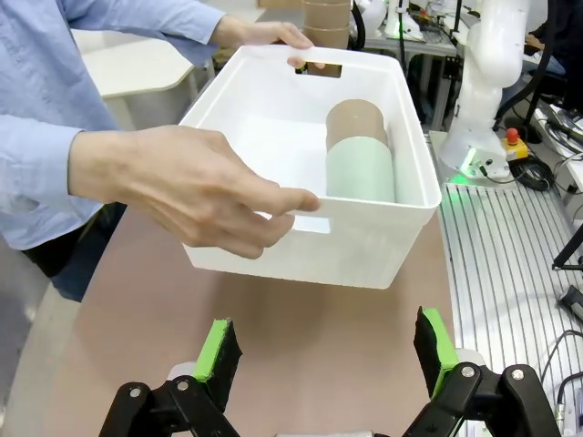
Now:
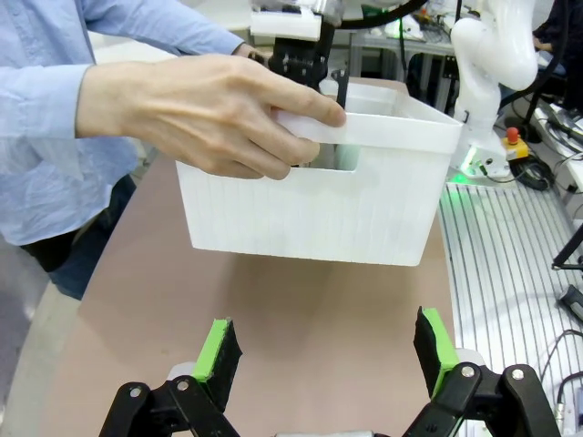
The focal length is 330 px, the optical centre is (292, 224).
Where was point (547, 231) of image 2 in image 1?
[548, 232]
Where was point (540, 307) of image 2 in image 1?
[540, 307]
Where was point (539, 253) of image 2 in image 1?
[539, 253]
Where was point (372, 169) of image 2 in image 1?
moved
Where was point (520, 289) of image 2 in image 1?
[520, 290]
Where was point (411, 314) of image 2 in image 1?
[411, 314]
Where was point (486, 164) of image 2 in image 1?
[486, 165]
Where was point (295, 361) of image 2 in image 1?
[295, 361]
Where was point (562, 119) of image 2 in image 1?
[562, 120]
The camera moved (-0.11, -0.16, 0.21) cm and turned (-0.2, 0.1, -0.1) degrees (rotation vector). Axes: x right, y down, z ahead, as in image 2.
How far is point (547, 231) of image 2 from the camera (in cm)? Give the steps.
Match in image 1: (548, 232)
Lens distortion: too large to triangulate
Depth ≈ 69.4 cm
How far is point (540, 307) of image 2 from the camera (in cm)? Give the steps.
Match in image 1: (540, 307)
Lens distortion: too large to triangulate
Depth ≈ 56.5 cm
